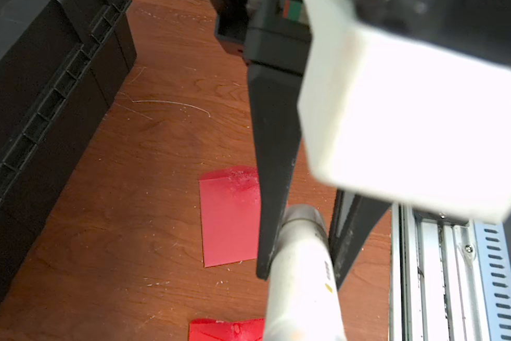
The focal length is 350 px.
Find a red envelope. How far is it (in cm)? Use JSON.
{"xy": [228, 188], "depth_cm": 45.9}
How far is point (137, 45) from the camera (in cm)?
56.9
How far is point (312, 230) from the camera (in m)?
0.15
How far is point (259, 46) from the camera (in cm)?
12.4
